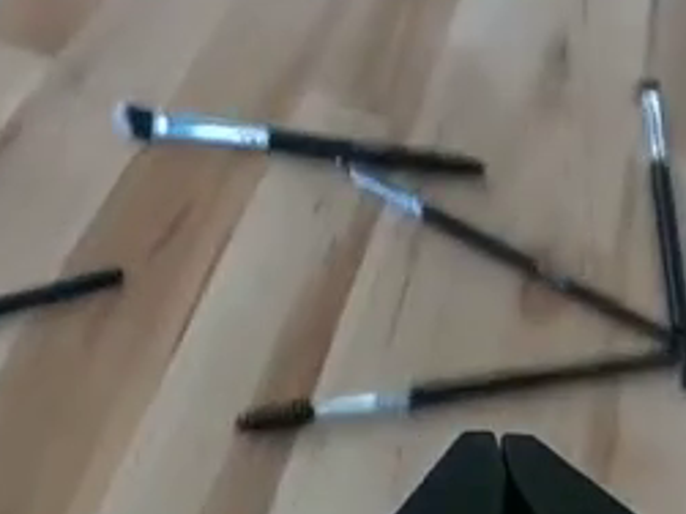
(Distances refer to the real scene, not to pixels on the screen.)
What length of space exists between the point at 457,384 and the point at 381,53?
0.158 metres

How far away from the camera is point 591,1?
1.403 feet

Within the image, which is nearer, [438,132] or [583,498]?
[583,498]

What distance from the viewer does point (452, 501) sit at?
82 mm

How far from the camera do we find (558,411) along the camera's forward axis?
11.20 inches

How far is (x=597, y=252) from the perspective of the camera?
33.0 centimetres

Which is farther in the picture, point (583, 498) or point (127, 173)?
point (127, 173)

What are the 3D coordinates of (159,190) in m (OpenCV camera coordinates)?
(-0.062, -0.022, 0.315)

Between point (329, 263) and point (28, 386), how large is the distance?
0.103 m

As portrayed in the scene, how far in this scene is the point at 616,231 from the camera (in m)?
0.339

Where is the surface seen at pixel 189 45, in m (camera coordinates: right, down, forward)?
(-0.059, -0.082, 0.361)

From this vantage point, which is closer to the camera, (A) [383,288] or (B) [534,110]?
(A) [383,288]

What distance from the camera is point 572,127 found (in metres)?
0.371

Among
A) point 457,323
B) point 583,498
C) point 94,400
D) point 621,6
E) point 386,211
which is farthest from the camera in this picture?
point 621,6

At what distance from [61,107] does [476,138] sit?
15.5 cm

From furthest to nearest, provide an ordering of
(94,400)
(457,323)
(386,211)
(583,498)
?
(386,211) > (457,323) > (94,400) > (583,498)

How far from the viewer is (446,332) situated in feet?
0.975

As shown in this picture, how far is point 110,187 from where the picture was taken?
1.023 ft

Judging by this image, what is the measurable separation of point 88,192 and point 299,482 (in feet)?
0.407

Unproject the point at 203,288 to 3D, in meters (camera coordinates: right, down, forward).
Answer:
(-0.044, 0.011, 0.293)

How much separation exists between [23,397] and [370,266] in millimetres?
118

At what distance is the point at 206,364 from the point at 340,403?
1.68 inches

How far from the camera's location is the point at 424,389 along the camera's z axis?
0.281 metres
